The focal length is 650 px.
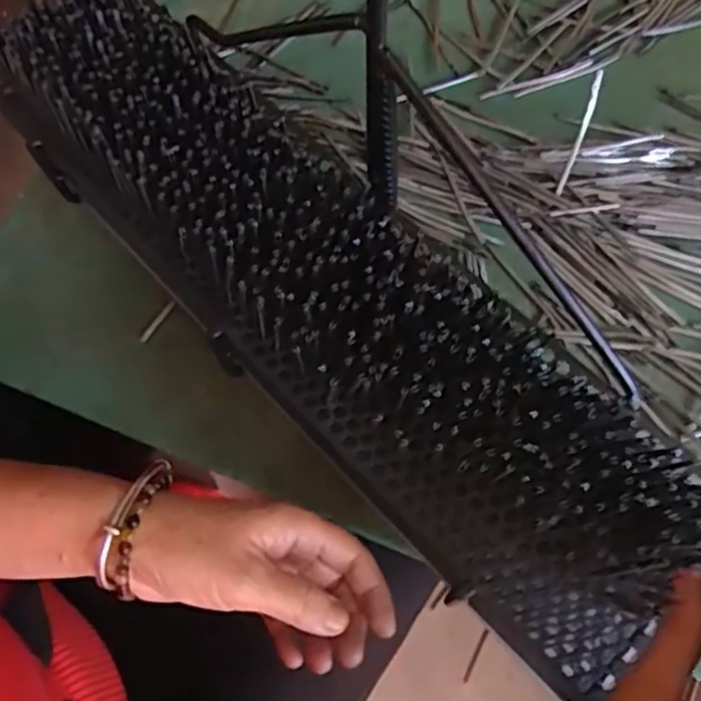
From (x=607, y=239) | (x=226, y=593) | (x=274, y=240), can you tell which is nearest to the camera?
(x=226, y=593)

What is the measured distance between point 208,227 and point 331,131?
216mm

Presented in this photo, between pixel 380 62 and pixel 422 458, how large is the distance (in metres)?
0.218

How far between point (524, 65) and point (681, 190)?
0.589 ft

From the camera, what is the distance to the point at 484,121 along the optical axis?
1.834 ft

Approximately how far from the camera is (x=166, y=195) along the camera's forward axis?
1.338 ft

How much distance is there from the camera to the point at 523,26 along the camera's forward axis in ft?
1.948

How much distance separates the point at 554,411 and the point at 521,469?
0.037 meters

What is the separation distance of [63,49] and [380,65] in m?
0.260

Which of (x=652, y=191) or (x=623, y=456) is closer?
(x=623, y=456)

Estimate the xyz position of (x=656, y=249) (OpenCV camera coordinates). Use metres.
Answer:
(0.244, -0.081, 0.506)

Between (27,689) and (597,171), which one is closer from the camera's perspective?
(27,689)

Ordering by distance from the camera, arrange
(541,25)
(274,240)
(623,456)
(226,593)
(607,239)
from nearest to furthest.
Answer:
(226,593)
(623,456)
(274,240)
(607,239)
(541,25)

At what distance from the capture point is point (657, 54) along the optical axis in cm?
57.4

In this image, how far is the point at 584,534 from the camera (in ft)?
1.063

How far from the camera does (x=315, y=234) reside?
15.29 inches

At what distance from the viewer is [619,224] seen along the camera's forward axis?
1.677 ft

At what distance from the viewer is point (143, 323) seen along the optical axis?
510 mm

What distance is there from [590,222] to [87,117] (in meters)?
0.379

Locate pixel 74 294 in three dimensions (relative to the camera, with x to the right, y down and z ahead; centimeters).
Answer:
(-22.2, -4.7, 53.3)

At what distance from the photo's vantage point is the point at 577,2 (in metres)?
0.596

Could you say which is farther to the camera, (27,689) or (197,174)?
(197,174)

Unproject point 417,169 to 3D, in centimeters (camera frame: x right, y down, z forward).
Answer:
(5.8, -15.4, 54.2)
